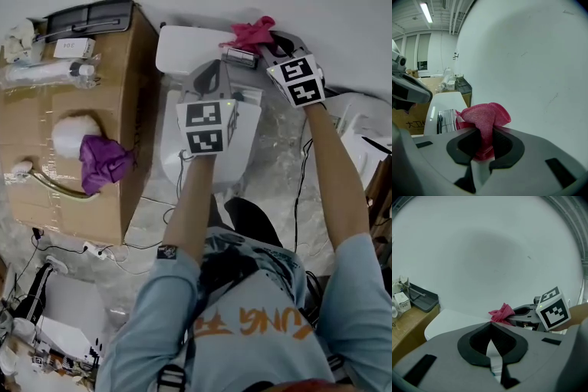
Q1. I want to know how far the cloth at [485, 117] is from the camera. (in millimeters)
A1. 95

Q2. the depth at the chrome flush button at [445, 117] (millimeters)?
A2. 113

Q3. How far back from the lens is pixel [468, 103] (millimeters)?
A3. 454

